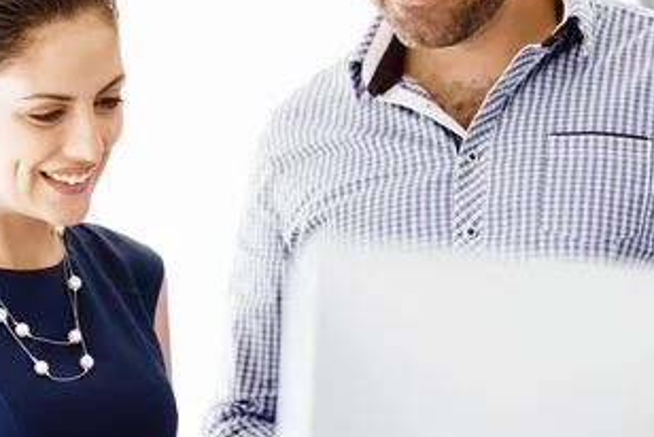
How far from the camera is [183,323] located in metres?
3.83

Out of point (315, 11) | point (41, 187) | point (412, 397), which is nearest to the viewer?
point (412, 397)

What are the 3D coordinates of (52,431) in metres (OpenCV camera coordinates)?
(-0.33, 0.26, 1.70)

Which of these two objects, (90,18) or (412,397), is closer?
(412,397)

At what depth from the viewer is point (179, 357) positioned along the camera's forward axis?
383 centimetres

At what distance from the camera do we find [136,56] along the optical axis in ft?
12.8

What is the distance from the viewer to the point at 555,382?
0.90 meters

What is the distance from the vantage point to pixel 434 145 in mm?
1902

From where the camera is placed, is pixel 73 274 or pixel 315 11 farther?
pixel 315 11

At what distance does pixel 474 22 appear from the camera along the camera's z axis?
1883 mm

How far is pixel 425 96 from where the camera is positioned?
6.30 feet

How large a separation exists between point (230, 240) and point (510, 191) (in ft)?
6.64

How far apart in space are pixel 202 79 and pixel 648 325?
3004 mm

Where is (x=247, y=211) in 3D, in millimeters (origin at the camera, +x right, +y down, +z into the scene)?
(-115, -11, 2067)

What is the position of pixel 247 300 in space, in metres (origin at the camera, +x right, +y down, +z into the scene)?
(-0.11, 0.11, 2.00)

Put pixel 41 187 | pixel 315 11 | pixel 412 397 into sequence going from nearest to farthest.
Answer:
pixel 412 397
pixel 41 187
pixel 315 11

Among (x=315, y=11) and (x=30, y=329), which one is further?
(x=315, y=11)

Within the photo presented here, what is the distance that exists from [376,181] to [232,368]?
331 mm

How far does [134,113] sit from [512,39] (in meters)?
2.09

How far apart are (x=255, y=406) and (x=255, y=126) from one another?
1912 mm

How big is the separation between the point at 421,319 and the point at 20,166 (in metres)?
0.97

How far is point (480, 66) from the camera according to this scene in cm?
196

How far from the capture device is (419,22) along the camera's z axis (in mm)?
1869
